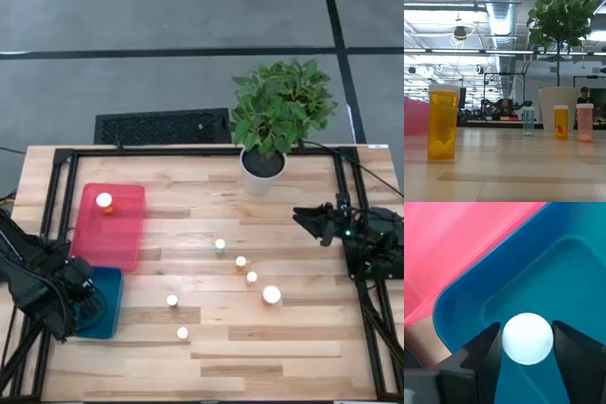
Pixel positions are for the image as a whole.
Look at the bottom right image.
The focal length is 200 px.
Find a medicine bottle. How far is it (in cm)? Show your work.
Pixel: (527, 338)
Edge pixels: (527, 312), (527, 365)
Span in pixels = 365 − 312 = 53 px
Real span ≈ 2.5 cm
Distance from the camera = focal length × real span / span in pixels = 200 × 2.5 / 53 = 9.4 cm
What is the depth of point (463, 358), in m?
0.065
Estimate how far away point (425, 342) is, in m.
0.176
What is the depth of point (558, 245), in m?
0.169
